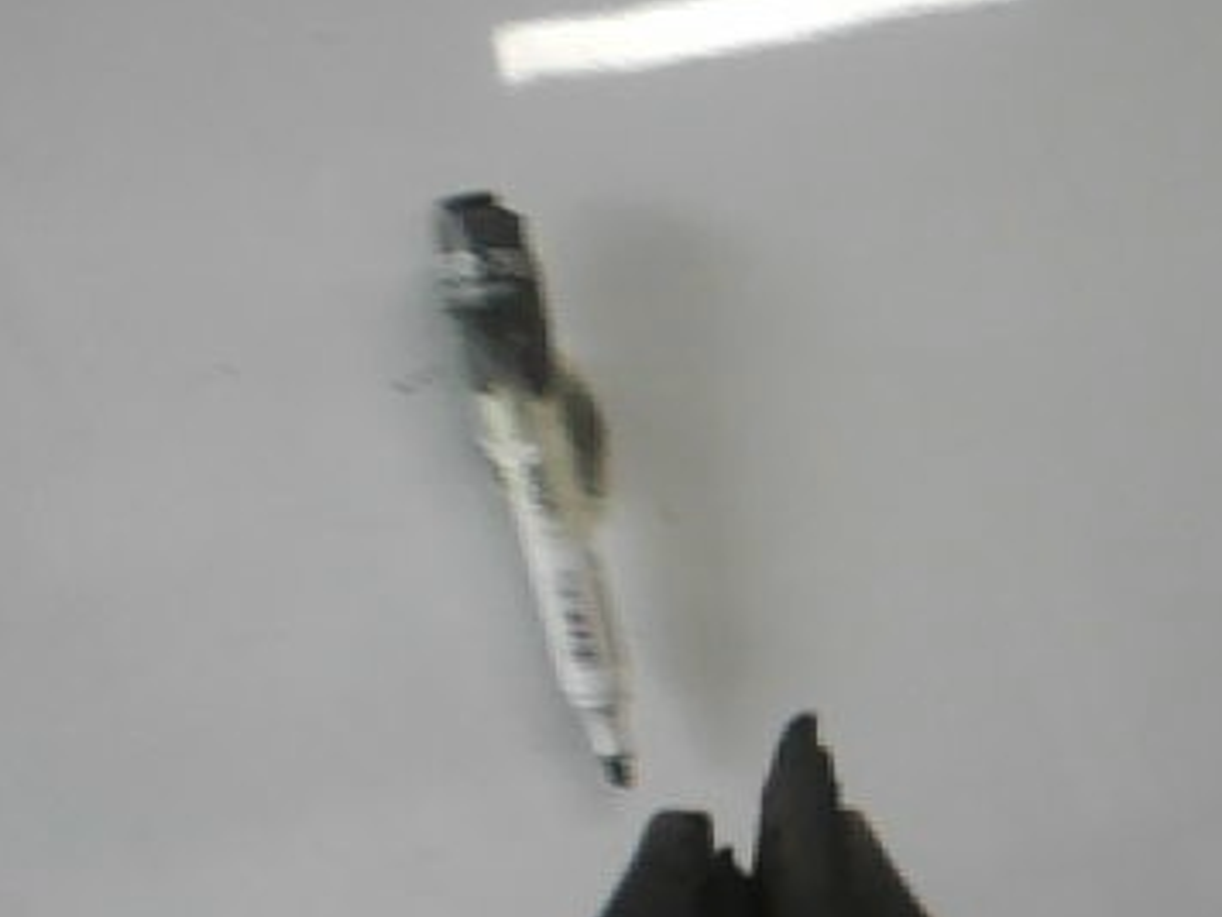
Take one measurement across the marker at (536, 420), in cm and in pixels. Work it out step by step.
Physical span ≈ 12.0 cm
Endpoints: (463, 193), (627, 699)
Span in the image = √((627 - 463)² + (699 - 193)²) = 532 px
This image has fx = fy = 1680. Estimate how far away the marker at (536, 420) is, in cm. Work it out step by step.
Distance from the camera = focal length · physical span / span in the image = 1680 · 12.0 / 532 = 37.9 cm
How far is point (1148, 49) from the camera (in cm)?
39.7
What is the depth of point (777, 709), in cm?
41.5
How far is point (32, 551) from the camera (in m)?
0.377
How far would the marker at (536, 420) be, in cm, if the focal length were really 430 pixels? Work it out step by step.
Distance from the camera = focal length · physical span / span in the image = 430 · 12.0 / 532 = 9.7 cm
